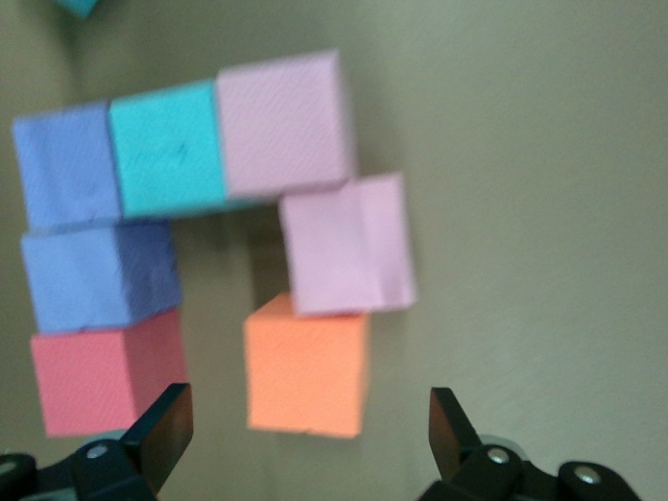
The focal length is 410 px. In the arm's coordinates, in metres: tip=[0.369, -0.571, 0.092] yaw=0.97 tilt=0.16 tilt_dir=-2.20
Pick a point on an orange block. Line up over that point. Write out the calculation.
Orange block: pixel (308, 360)
Spot straight below the gripper: (326, 377)
Offset right in the image ≈ -0.009 m
Offset up in the image ≈ 0.008 m
Image right, in the arm's axes = (cos(yaw), sin(yaw)) = (cos(0.97), sin(0.97)) = (0.565, 0.825)
Image up, in the arm's axes = (-sin(yaw), cos(yaw)) = (-0.825, 0.565)
Move = offset right × image right + offset up × image up = -0.009 × (0.565, 0.825) + 0.008 × (-0.825, 0.565) = (-0.012, -0.003) m
Goal = tip + move = (0.369, -0.571) + (-0.012, -0.003) = (0.357, -0.574) m
Distance to move = √((-0.012)² + (-0.003)²) = 0.012 m
Lined up before moving (within 0.02 m)? 0.012 < 0.02, so yes
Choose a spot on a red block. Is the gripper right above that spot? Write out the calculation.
Red block: pixel (105, 381)
Spot straight below the gripper: (326, 377)
Offset right in the image ≈ -0.129 m
Offset up in the image ≈ -0.012 m
Image right, in the arm's axes = (cos(yaw), sin(yaw)) = (cos(0.97), sin(0.97)) = (0.565, 0.825)
Image up, in the arm's axes = (-sin(yaw), cos(yaw)) = (-0.825, 0.565)
Move = offset right × image right + offset up × image up = -0.129 × (0.565, 0.825) + (-0.012) × (-0.825, 0.565) = (-0.063, -0.113) m
Goal = tip + move = (0.369, -0.571) + (-0.063, -0.113) = (0.306, -0.684) m
Distance to move = √((-0.063)² + (-0.113)²) = 0.129 m
Lined up (within 0.02 m)? 0.129 ≥ 0.02, so no
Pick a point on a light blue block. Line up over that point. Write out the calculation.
Light blue block: pixel (167, 146)
Spot straight below the gripper: (326, 377)
Offset right in the image ≈ -0.081 m
Offset up in the image ≈ 0.115 m
Image right, in the arm's axes = (cos(yaw), sin(yaw)) = (cos(0.97), sin(0.97)) = (0.565, 0.825)
Image up, in the arm's axes = (-sin(yaw), cos(yaw)) = (-0.825, 0.565)
Move = offset right × image right + offset up × image up = -0.081 × (0.565, 0.825) + 0.115 × (-0.825, 0.565) = (-0.141, -0.002) m
Goal = tip + move = (0.369, -0.571) + (-0.141, -0.002) = (0.228, -0.573) m
Distance to move = √((-0.141)² + (-0.002)²) = 0.141 m
Lined up before moving (within 0.02 m)? 0.141 ≥ 0.02, so no
